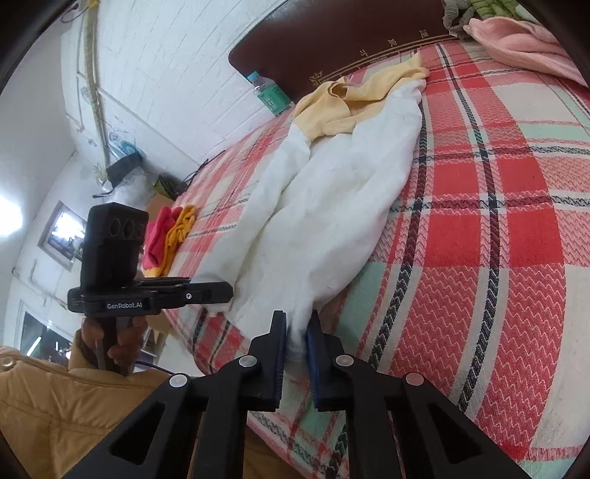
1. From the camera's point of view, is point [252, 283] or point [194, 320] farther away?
point [194, 320]
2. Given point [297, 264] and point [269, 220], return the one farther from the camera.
point [269, 220]
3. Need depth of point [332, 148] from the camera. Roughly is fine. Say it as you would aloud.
nine inches
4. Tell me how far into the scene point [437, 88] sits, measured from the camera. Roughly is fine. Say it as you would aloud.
six inches
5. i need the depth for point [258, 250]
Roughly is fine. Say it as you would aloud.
eight inches
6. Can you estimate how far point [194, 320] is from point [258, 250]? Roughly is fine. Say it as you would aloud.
five inches
